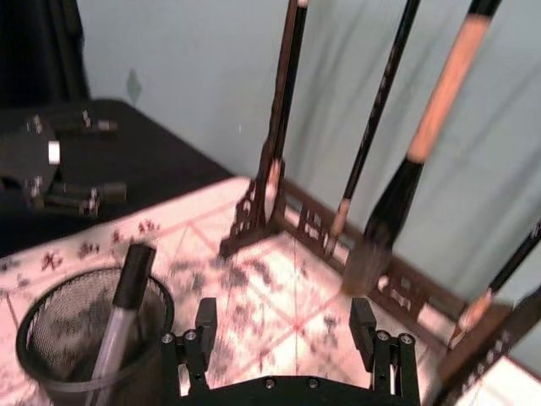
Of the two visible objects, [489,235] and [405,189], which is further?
[489,235]

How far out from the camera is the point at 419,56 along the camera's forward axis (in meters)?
0.40

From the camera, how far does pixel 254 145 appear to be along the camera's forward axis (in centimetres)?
66.8

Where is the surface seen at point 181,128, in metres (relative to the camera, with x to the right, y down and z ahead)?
(-0.214, -0.184, 0.817)

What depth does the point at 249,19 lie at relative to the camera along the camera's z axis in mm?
557

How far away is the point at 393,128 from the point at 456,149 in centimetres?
8.6

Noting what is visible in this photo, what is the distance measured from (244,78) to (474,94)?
38.5 centimetres

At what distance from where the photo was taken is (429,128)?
297 mm

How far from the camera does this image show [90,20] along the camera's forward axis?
0.93 m

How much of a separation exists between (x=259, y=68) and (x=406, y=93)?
0.27 m

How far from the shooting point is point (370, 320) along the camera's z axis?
15.2cm

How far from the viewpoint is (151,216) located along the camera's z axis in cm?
52.4

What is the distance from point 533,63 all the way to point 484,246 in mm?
222

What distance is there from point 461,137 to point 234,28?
1.359 ft

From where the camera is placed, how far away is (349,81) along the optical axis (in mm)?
487

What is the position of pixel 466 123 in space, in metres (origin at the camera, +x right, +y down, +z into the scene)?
(0.237, -0.095, 0.395)

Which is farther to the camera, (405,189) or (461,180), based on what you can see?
(461,180)

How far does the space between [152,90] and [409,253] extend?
70.7 cm

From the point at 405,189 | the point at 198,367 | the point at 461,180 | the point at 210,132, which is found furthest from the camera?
the point at 210,132

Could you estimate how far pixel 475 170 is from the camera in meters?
0.41

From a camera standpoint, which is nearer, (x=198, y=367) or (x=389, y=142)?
(x=198, y=367)

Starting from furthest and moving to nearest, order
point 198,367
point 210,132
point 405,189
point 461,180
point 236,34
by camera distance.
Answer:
point 210,132
point 236,34
point 461,180
point 405,189
point 198,367

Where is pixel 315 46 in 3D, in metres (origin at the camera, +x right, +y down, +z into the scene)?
(0.072, -0.237, 0.504)
